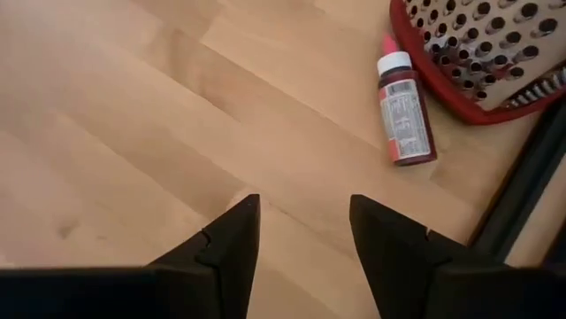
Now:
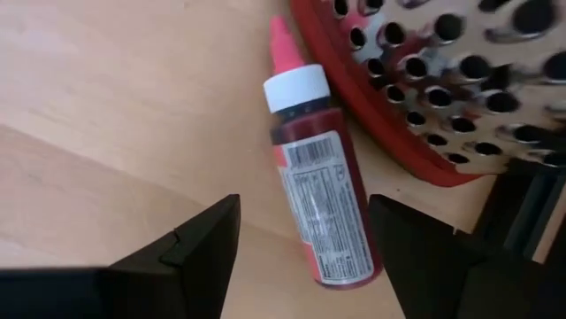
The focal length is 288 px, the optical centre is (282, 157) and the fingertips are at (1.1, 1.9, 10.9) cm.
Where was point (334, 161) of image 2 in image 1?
[411, 93]
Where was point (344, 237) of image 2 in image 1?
[414, 130]
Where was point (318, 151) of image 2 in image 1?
[403, 87]
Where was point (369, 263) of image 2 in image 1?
[427, 147]
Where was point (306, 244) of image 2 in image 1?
[391, 140]
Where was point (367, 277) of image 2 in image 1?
[426, 154]
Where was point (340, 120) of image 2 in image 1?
[416, 76]
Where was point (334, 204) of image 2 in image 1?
[409, 113]
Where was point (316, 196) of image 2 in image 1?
[400, 109]
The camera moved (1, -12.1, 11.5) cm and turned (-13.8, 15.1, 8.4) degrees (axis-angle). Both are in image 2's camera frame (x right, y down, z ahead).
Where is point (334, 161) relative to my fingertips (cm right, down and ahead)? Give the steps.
Same point in image 1: (411, 93)
Lens distortion: small
Corrected for the turn = (411, 93) rotated by (13.8, -15.1, -8.4) degrees = (319, 9)
Parallax in y = 9 - 161 = -152 px
Pixels from centre = 9 - 157 = -148 px
Depth = (focal length * move down - pixels from centre * move ahead) / parallax = (288 * (-12.1) - (-148) * 11.5) / (-152) = (-3484.8 - (-1702)) / (-152) = -1782.8 / (-152) = 11.7 cm
Right of the camera = (x - centre x) * depth / focal length = (334 - 282) * 11.7 / 288 = 2.1 cm
Down from the camera = (y - centre y) * depth / focal length = (161 - 157) * 11.7 / 288 = 0.2 cm
From the fingertips = (right, down, depth) - fingertips = (2.1, 0.2, 11.7) - (1.1, 1.9, 10.9) = (1.0, -1.7, 0.8) cm
Between the fingers? maybe
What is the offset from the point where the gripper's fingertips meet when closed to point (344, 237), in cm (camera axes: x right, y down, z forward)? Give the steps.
Same point in image 1: (414, 130)
Lens distortion: small
Corrected for the turn = (414, 130) rotated by (13.8, -15.1, -8.4) degrees = (325, 48)
Parallax in y = 48 - 237 = -189 px
Pixels from centre = 48 - 157 = -109 px
Depth = (focal length * move down - pixels from centre * move ahead) / parallax = (288 * (-12.1) - (-109) * 11.5) / (-189) = (-3484.8 - (-1253.5)) / (-189) = -2231.3 / (-189) = 11.8 cm
Right of the camera = (x - centre x) * depth / focal length = (344 - 282) * 11.8 / 288 = 2.5 cm
Down from the camera = (y - centre y) * depth / focal length = (237 - 157) * 11.8 / 288 = 3.3 cm
From the fingertips = (right, down, depth) - fingertips = (2.5, 3.3, 11.8) - (1.1, 1.9, 10.9) = (1.4, 1.4, 0.9) cm
Between the fingers? maybe
